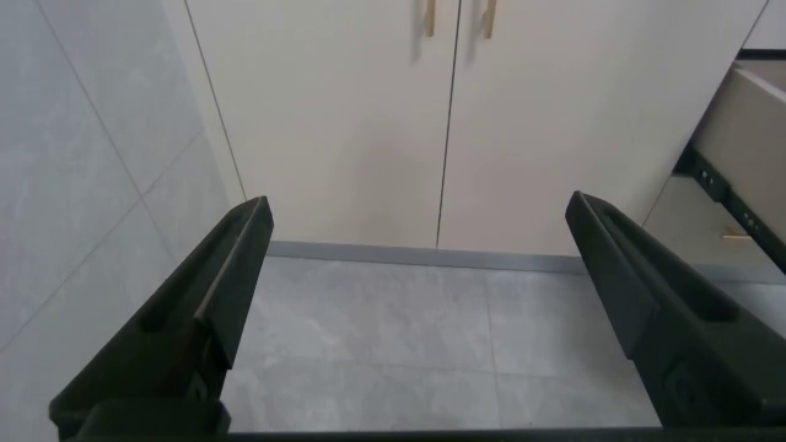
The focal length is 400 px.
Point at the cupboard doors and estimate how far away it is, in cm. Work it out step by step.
Pixel: (369, 111)
Edges: (224, 124), (447, 124)
Span in the image = 447 - 224 = 223 px
Physical span ~ 39.1 cm
Distance = focal length * physical span / span in the image = 400 * 39.1 / 223 = 70.1 cm
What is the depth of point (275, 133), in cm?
71.2
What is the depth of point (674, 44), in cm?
56.9
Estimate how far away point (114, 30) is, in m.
0.479
